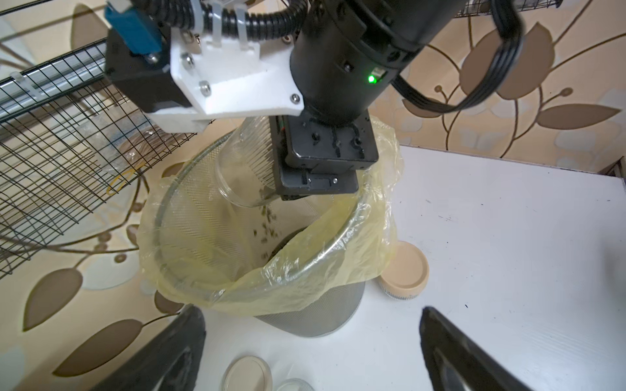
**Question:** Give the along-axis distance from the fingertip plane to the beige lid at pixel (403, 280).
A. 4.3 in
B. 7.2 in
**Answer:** B

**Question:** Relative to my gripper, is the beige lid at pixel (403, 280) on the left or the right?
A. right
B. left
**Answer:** A

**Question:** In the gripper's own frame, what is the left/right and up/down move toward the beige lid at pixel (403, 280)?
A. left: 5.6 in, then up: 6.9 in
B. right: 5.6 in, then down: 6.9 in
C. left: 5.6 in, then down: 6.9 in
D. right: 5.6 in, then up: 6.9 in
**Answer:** B

